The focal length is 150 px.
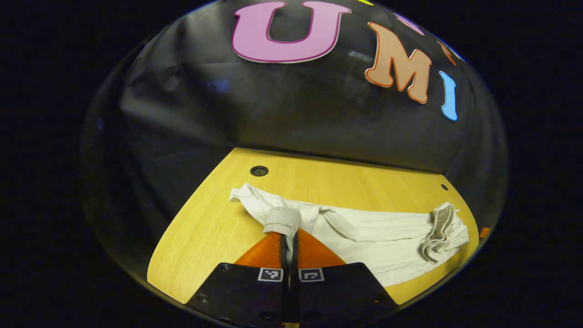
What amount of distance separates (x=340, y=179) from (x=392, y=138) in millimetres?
271

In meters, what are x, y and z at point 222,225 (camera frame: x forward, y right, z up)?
(0.242, -0.134, -0.128)

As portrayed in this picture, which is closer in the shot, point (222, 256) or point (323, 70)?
point (222, 256)

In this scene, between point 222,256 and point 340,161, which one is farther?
point 340,161

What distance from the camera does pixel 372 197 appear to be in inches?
13.60

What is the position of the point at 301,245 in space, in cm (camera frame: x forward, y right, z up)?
(10.8, 0.9, -7.5)

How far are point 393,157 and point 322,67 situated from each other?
45.3 cm

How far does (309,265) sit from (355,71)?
446 mm

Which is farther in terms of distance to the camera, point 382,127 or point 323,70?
point 382,127

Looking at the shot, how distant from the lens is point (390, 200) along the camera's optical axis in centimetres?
33.3

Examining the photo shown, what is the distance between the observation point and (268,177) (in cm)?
39.1

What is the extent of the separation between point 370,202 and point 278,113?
0.366 m

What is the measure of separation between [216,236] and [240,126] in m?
0.345

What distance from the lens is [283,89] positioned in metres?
0.327

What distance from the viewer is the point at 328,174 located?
1.402 feet

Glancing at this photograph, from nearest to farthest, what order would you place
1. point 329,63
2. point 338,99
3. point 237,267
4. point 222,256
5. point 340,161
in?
point 237,267, point 222,256, point 329,63, point 338,99, point 340,161

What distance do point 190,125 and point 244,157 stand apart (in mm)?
225

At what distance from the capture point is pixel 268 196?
0.230 metres

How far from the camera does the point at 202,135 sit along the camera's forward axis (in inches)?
15.98

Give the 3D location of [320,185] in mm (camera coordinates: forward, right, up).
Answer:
(382, 78, -53)

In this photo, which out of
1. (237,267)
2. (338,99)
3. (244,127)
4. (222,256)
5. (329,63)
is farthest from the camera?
(244,127)

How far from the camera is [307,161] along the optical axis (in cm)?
48.4

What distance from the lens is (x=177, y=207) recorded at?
46.2 cm
